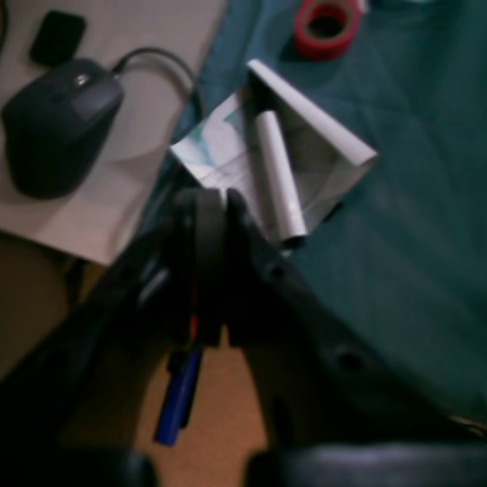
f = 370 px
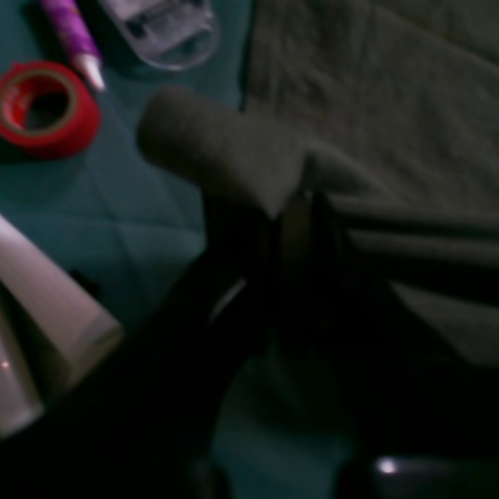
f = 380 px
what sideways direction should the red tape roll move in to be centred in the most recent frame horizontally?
right
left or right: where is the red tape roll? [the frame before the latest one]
right
